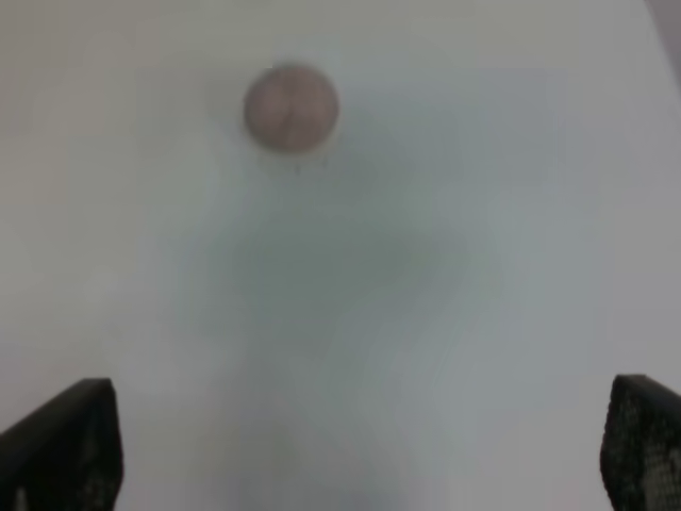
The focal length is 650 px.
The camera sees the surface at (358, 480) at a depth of 34.1 cm.
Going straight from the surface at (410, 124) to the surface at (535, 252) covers 14.4 cm.
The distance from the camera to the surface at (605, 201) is 45.8 cm.
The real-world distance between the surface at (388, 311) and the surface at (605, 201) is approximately 18.2 cm.
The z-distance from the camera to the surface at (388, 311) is 39.9 cm.
